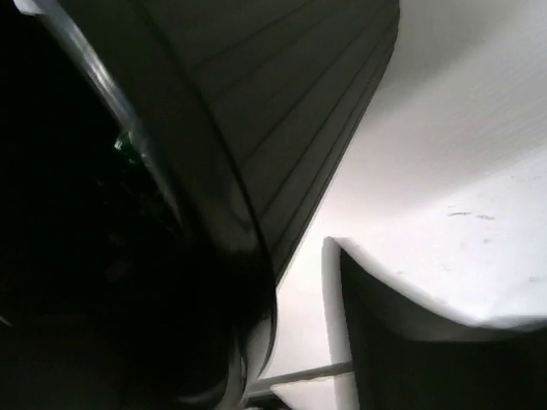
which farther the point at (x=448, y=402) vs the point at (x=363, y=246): the point at (x=363, y=246)
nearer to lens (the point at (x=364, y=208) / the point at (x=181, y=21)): the point at (x=181, y=21)
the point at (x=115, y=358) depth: 7 cm
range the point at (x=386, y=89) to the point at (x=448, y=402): 31 cm
